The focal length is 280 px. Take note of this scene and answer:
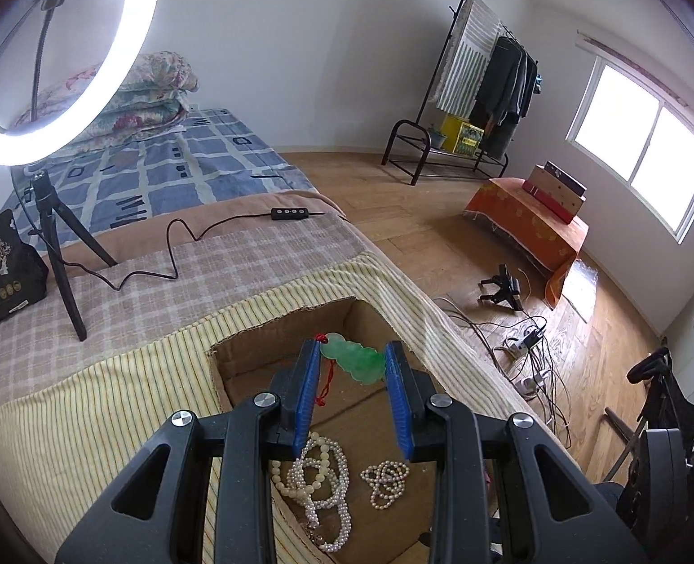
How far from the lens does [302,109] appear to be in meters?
1.43

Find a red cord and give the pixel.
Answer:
[325,389]

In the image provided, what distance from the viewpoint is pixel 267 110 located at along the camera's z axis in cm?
131.1

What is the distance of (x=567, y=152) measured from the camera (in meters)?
1.97

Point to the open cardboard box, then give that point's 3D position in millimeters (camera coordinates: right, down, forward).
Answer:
[242, 353], at (-97, 67, 239)

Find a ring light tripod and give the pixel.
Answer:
(54, 246)

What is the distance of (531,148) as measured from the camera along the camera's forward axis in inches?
86.62

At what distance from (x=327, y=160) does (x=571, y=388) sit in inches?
70.27

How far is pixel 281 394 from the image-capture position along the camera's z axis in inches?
3.27

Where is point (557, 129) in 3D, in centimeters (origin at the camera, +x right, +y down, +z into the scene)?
(219.4, -158.8, 192.8)

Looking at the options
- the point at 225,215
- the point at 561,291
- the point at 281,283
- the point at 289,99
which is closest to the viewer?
the point at 281,283

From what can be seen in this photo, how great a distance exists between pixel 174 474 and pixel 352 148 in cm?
207.7

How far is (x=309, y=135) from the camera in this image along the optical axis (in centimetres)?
158.9

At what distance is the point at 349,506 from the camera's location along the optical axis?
18.4 cm

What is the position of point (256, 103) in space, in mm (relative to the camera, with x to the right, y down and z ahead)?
(-505, -982, 1237)

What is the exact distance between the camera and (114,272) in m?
0.29

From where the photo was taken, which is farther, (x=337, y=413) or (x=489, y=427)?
(x=337, y=413)

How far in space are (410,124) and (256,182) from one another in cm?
133.9

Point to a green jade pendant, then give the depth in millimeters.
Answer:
(353, 361), 118 millimeters

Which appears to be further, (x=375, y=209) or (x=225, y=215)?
(x=375, y=209)

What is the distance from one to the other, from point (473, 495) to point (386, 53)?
205.6 cm
